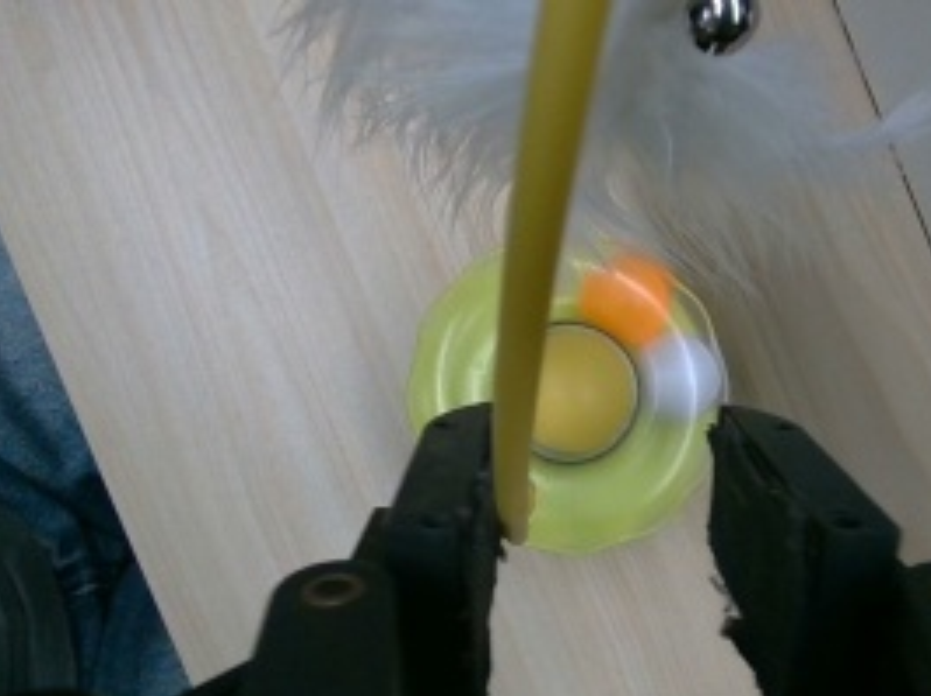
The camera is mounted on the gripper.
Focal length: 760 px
In reality, the orange ball at pixel column 628, row 288 is 2.3 cm wide.
